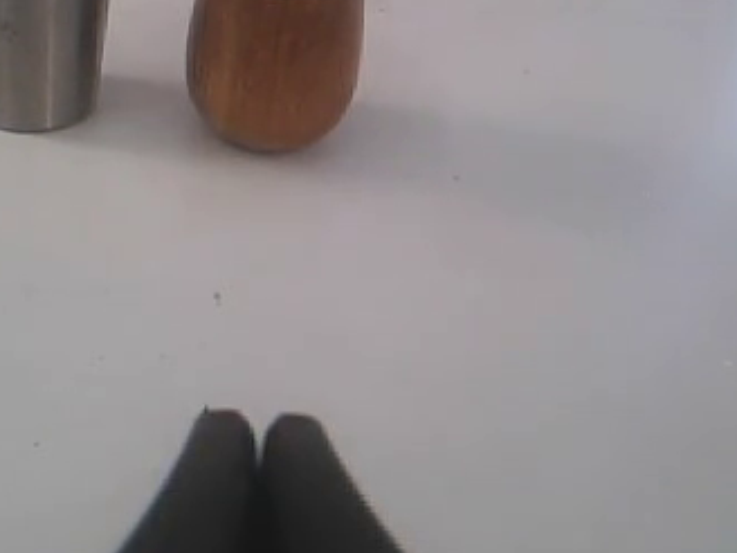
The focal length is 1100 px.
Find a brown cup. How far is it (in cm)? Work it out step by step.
Location: (277, 30)
Edges: (189, 33), (361, 52)
Span in the image = √((361 - 189)² + (52 - 33)²) = 173 px
Real span ≈ 7.4 cm
Distance from the camera = focal length × real span / span in the image = 1100 × 7.4 / 173 = 47.1 cm
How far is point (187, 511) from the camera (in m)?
0.094
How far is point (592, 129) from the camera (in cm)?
54.4
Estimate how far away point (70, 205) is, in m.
0.448
